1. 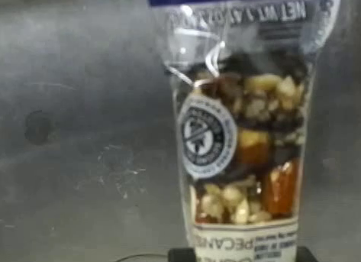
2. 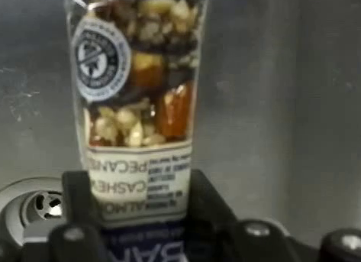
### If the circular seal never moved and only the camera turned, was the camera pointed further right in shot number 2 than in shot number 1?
yes

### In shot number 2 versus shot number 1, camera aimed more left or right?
right

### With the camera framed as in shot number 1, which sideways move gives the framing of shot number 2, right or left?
right

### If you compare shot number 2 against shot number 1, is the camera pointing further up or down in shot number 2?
down

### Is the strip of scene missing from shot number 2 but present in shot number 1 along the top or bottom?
top

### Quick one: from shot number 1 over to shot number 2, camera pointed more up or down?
down

